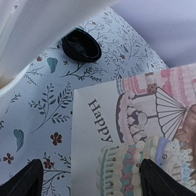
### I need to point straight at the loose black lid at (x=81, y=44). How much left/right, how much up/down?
2.2 centimetres left, then 6.5 centimetres up

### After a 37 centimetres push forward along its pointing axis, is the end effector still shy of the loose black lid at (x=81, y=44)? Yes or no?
No

